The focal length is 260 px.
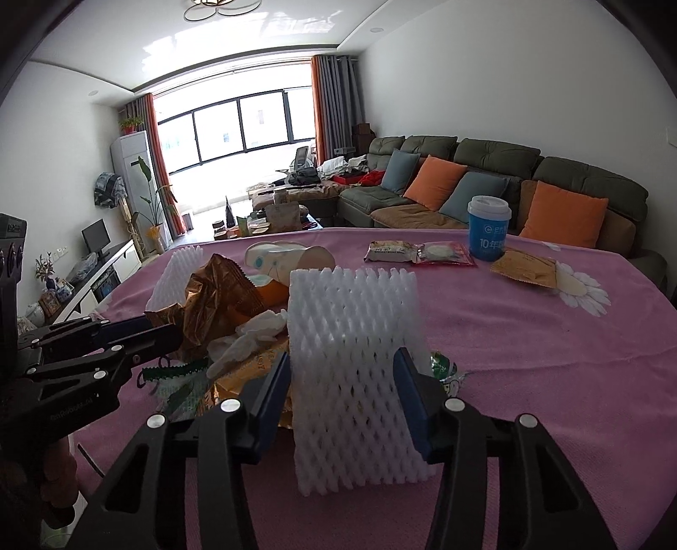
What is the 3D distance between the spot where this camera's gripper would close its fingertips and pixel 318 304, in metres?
0.033

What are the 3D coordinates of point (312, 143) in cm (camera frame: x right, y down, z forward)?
(-50.2, -257.3, 397.5)

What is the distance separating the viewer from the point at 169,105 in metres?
2.542

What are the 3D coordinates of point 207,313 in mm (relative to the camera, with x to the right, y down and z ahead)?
(-88, 14, 155)

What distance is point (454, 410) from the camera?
6.9 cm

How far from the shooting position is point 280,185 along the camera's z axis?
8.846ft

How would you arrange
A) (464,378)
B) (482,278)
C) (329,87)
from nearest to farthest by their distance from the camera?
(464,378) → (482,278) → (329,87)

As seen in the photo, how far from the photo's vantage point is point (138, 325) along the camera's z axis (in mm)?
138

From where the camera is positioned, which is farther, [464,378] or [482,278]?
[482,278]

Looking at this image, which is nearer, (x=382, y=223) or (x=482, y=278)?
(x=482, y=278)

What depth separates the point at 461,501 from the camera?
38mm

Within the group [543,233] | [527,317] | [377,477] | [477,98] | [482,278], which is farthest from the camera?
[477,98]

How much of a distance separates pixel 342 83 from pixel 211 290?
12.067ft

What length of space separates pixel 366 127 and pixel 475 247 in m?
3.184

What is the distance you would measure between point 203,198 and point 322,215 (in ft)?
9.529

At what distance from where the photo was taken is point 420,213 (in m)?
1.403

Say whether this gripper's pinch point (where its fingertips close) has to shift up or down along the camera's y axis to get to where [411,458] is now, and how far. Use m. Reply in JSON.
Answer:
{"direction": "down", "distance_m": 0.043}

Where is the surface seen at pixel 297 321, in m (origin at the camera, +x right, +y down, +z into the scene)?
(-0.021, 0.014, 0.120)

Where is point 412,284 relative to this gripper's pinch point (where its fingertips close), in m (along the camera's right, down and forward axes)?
(0.036, -0.041, 0.005)

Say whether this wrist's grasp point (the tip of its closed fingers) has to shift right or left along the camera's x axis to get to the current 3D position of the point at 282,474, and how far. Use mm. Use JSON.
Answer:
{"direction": "left", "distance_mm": 32}

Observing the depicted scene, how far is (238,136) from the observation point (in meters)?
3.677

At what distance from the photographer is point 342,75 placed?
2.553 meters

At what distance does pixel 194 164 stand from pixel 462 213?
4395mm

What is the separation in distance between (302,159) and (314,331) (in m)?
3.398

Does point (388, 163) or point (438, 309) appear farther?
point (388, 163)

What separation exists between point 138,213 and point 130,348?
3.247m

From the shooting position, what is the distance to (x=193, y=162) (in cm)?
360.3
